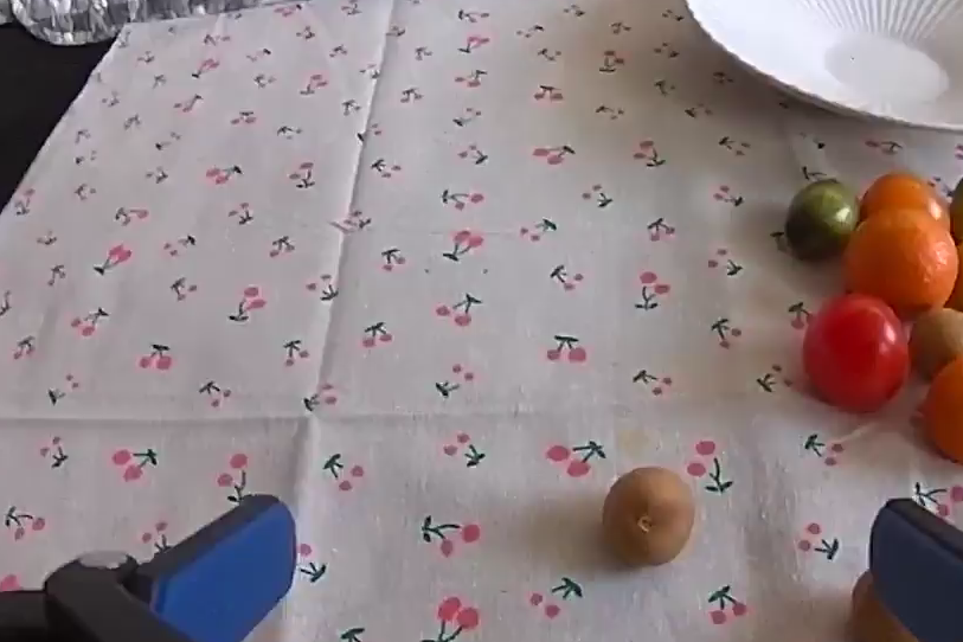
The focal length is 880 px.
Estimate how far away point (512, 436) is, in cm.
28.3
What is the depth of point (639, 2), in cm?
47.9
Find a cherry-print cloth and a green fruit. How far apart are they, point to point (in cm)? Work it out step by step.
Cherry-print cloth: pixel (427, 263), depth ≈ 34.0 cm
Green fruit: pixel (821, 214), depth ≈ 32.3 cm
Difference in the image plane ≈ 15.2 cm
Depth difference = 34.0 − 32.3 = 1.7 cm
Straight-line distance = √(difference in the image plane² + depth difference²) = √(15.2² + 1.7²) = 15.3 cm
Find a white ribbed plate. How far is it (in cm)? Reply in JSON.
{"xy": [854, 17], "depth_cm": 45.4}
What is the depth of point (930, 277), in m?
0.29
